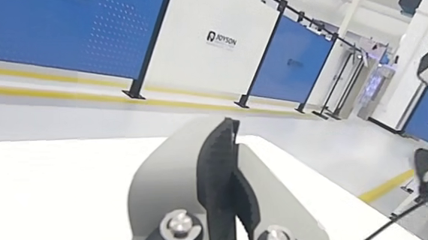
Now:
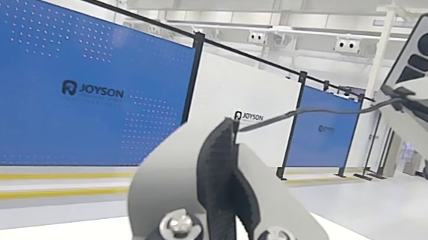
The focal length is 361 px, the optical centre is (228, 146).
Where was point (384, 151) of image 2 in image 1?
[345, 93]
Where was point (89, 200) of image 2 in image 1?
[50, 104]
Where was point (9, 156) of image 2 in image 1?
out of view
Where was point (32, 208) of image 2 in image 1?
out of view
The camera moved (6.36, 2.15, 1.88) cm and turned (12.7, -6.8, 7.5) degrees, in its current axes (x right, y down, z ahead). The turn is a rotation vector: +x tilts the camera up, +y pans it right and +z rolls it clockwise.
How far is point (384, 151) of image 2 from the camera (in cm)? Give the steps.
In image 1: (345, 93)
Lens distortion: small
With the camera's turn undone = (345, 93) rotated by (-12.7, 6.8, -7.5) degrees = (390, 155)
Shift in x = 390 − 384 = 6 px, too small to triangulate
Depth ≈ 588.2 cm
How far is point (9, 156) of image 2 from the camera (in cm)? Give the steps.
In image 1: out of view, so can't triangulate
Depth ≈ 194.0 cm
